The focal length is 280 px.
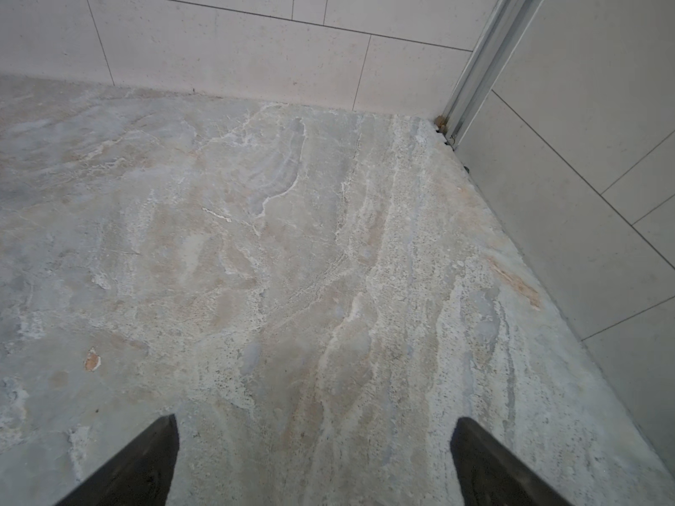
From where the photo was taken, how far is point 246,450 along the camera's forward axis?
0.452 ft

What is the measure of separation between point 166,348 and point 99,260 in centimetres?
8.2

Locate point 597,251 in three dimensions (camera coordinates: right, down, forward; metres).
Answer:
(0.244, 0.000, 0.297)

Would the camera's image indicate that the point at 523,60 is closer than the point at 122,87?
No

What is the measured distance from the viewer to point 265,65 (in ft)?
1.197

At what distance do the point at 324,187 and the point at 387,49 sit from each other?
22.0cm

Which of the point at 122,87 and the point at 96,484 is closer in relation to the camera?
the point at 96,484

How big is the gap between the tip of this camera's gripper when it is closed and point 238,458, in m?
0.073

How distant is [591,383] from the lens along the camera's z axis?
220mm

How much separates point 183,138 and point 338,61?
0.221 meters

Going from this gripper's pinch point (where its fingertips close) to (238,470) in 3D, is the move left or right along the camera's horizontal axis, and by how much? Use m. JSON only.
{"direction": "left", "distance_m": 0.039}

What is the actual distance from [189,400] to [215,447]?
0.027 metres

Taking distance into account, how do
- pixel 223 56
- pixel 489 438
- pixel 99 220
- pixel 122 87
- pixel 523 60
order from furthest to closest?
pixel 523 60
pixel 223 56
pixel 122 87
pixel 99 220
pixel 489 438

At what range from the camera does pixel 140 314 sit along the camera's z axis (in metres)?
0.165

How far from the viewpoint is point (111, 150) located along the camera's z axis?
9.71 inches

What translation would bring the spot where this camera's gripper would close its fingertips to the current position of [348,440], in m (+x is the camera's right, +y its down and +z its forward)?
(0.017, 0.042, 0.064)

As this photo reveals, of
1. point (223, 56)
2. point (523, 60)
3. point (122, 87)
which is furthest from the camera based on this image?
point (523, 60)

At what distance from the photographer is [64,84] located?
29.2 centimetres

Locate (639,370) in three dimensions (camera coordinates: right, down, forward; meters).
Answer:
(0.255, 0.094, 0.263)

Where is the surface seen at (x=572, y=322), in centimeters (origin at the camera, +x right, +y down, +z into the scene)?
(23.9, 6.8, 31.4)

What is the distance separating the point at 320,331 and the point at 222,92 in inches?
13.33

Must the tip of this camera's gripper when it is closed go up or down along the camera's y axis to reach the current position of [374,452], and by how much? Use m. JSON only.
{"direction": "down", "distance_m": 0.047}

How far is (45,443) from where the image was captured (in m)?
0.117

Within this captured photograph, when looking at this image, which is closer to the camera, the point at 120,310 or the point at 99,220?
the point at 120,310

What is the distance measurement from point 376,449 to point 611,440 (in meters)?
0.162

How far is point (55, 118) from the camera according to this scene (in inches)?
10.09

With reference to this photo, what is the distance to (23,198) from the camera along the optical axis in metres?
0.195
